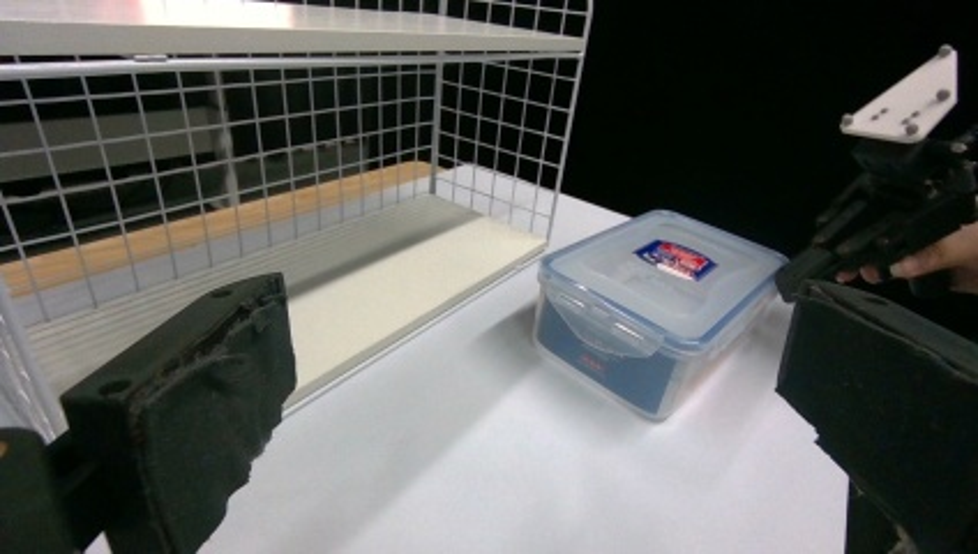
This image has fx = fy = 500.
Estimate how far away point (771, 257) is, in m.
0.384
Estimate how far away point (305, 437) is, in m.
0.272
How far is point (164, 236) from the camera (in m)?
0.432
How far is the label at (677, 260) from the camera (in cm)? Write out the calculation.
Real size ≈ 4.7 cm
Edges: (645, 247), (707, 272)
Size in pixels = sqrt((707 - 645)^2 + (272 - 247)^2) = 67 px
Depth = focal length * real size / size in pixels = 500 * 4.7 / 67 = 35.1 cm
